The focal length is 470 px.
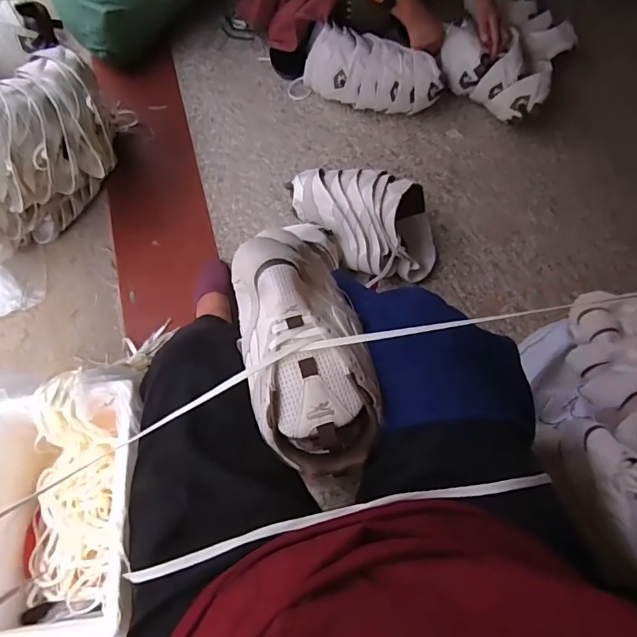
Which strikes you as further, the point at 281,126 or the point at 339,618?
the point at 281,126

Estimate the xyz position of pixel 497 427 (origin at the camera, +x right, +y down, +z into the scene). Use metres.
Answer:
(0.176, 0.107, 0.463)

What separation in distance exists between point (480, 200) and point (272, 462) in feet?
2.81

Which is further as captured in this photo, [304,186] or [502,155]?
[502,155]

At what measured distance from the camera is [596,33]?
4.779ft

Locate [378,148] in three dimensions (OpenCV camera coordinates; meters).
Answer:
(0.146, -0.412, 1.145)

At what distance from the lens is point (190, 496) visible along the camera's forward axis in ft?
1.35

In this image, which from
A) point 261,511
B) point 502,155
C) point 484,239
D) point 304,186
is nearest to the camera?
point 261,511

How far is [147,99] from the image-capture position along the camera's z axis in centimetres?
121.4

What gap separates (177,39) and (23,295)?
2.629ft

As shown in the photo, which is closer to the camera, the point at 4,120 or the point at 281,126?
the point at 4,120

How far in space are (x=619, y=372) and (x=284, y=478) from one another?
0.62 m

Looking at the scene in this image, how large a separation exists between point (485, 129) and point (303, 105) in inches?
18.21

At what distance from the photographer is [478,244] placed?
3.372ft

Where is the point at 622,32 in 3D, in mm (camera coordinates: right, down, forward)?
(908, -855, 1413)

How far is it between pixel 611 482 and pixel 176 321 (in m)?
0.76

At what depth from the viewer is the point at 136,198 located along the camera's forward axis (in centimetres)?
108.0

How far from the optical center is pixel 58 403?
0.71 meters

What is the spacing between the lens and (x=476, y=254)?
101.7 centimetres

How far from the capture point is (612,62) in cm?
144.2

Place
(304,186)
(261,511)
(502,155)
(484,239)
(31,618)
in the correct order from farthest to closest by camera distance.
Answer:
(502,155)
(484,239)
(304,186)
(31,618)
(261,511)

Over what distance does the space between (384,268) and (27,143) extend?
66.8 cm

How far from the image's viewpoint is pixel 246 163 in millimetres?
1120
